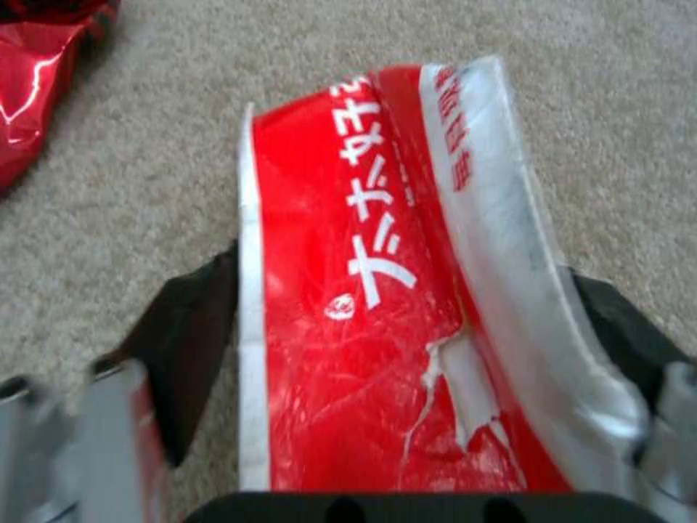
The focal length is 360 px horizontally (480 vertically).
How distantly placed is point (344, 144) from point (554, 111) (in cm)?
14.0

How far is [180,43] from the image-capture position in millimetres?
189

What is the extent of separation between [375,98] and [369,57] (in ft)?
0.249

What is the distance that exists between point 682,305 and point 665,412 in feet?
0.348

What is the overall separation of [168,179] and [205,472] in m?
0.091

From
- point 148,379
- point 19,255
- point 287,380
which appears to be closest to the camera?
point 148,379

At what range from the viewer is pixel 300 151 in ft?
0.438

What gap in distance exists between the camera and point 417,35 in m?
0.218

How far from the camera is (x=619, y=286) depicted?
0.148m

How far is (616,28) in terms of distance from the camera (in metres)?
0.251

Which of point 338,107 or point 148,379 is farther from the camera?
point 338,107

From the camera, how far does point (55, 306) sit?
0.382ft

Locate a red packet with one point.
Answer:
[377, 291]

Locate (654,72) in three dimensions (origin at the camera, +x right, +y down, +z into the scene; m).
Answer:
(0.201, -0.093, 0.230)

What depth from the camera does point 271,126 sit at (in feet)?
0.451

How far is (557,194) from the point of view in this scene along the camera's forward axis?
170mm

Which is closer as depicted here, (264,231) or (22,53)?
(264,231)

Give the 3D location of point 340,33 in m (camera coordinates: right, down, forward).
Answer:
(-0.005, -0.102, 0.210)
